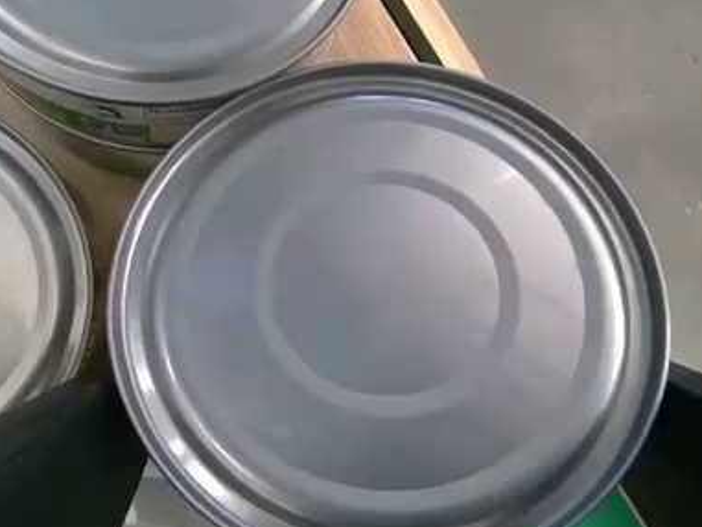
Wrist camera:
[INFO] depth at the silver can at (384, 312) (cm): 9.6
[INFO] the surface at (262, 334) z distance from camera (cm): 9.3
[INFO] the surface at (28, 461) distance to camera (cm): 6.6
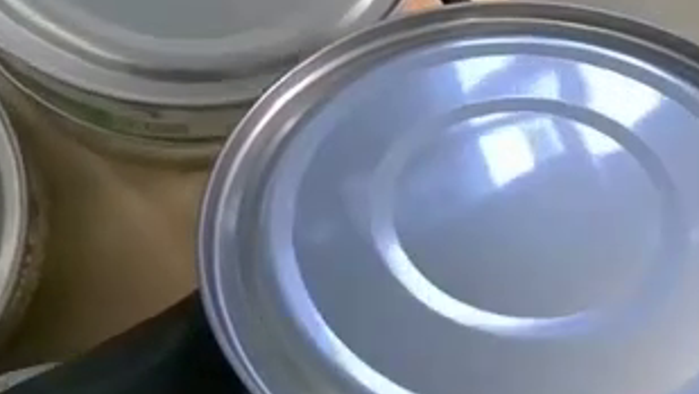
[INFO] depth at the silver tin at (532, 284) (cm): 8.7
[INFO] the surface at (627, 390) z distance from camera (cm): 8.1
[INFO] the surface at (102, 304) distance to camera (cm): 20.9
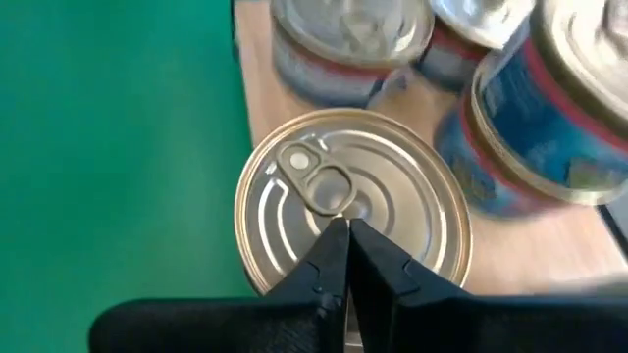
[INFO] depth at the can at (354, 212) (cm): 11.3
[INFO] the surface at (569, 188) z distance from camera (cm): 12.8
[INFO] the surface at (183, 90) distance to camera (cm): 21.7
